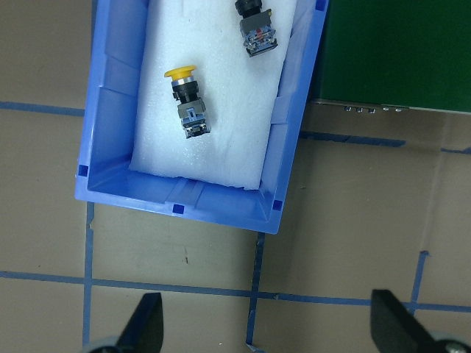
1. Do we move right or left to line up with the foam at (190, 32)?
I'm going with left.
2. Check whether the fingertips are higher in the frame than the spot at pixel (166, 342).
Yes.
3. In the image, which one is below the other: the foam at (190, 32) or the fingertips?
The fingertips appear below the foam at (190, 32) in the image.
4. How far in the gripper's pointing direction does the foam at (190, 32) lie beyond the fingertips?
Looks like 263 millimetres.
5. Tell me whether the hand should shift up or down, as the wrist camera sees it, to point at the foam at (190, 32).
Should be up.
